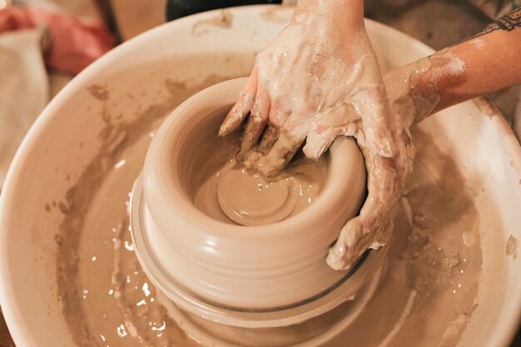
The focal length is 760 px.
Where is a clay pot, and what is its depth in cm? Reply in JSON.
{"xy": [240, 250], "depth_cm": 64.2}
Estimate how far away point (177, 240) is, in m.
0.662
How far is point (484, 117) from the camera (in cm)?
79.2
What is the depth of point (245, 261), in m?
0.645
